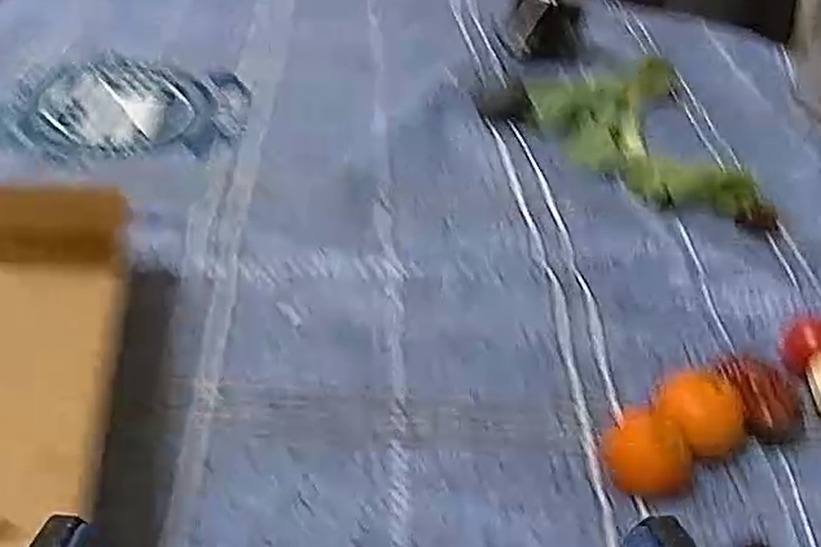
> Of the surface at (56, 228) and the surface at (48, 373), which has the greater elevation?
The surface at (56, 228)
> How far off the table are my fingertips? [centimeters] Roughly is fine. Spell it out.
Ten centimetres
